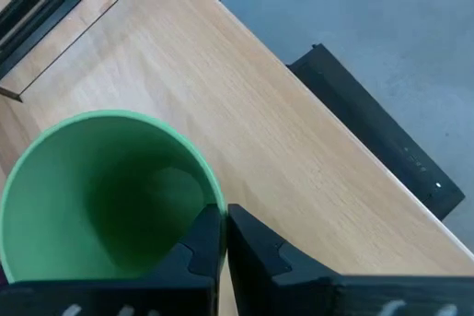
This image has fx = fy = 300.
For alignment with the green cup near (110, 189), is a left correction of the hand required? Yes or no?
yes
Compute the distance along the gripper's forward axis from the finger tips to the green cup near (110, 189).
0.047 m
